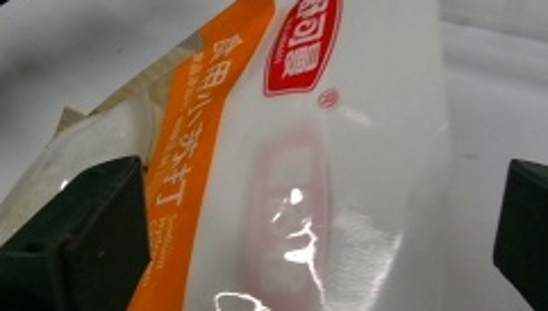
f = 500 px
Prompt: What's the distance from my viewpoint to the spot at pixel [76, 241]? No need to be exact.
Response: About 3in.

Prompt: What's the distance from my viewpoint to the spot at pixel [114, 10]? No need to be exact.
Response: About 14in.

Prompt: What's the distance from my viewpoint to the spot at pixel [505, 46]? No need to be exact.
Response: About 9in.

